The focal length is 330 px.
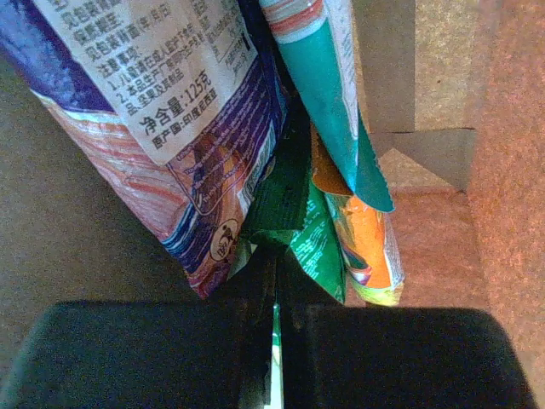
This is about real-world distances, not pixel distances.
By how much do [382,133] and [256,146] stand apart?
0.463ft

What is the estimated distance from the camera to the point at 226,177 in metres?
0.09

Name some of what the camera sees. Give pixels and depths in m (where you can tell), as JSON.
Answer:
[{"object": "orange packet", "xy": [368, 247]}, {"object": "teal packet", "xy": [328, 94], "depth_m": 0.077}, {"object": "green packet", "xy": [294, 226], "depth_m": 0.102}, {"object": "purple-and-white packet", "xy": [171, 129], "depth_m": 0.066}]

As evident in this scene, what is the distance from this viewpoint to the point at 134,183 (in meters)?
0.07

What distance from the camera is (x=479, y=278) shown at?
22.5 centimetres

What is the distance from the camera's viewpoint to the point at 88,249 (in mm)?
74

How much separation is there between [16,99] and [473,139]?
225 mm

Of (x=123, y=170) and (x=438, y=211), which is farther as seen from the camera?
(x=438, y=211)

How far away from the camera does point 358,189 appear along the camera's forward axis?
102mm

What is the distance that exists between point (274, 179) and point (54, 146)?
0.06m

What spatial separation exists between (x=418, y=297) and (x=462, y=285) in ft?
0.10

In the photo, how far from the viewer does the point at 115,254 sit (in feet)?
0.27

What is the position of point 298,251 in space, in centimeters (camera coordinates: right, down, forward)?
(0.8, 1.6, 12.3)

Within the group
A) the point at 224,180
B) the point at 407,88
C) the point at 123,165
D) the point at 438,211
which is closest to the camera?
the point at 123,165

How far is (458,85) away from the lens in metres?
0.19

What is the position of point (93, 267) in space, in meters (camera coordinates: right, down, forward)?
(-0.042, 0.014, 0.075)

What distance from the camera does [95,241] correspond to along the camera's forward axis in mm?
76

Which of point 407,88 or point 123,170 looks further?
point 407,88
